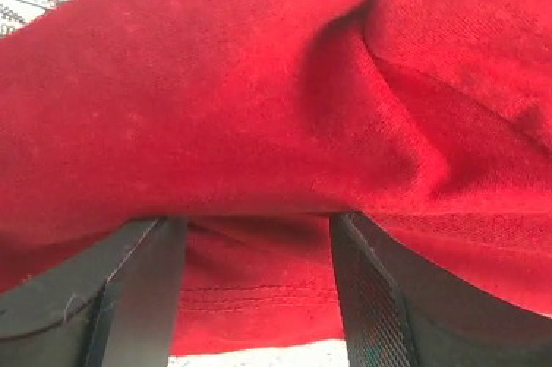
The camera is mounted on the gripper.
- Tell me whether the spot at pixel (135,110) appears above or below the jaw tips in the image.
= above
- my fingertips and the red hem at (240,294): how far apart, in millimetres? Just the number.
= 30
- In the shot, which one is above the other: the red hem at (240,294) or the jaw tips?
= the jaw tips
